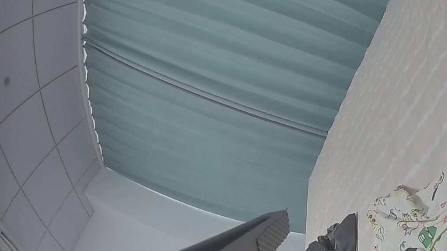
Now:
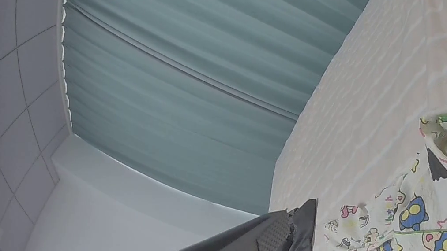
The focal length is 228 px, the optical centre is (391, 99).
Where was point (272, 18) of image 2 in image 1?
[292, 39]
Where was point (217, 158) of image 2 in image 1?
[250, 180]
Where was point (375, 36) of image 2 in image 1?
[398, 46]
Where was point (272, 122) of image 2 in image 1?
[301, 140]
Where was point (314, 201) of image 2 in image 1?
[354, 216]
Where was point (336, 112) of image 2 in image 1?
[366, 125]
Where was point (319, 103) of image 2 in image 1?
[347, 117]
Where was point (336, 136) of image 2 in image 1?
[370, 149]
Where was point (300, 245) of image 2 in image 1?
out of view
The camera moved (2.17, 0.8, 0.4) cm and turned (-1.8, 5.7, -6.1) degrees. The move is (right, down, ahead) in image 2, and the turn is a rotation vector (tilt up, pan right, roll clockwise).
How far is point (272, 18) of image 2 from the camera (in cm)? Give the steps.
Same point in image 1: (292, 39)
Lens distortion: too large to triangulate
Depth ≈ 138.9 cm
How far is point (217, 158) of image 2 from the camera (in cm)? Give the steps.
Same point in image 1: (250, 180)
Lens distortion: too large to triangulate
Depth ≈ 183.2 cm
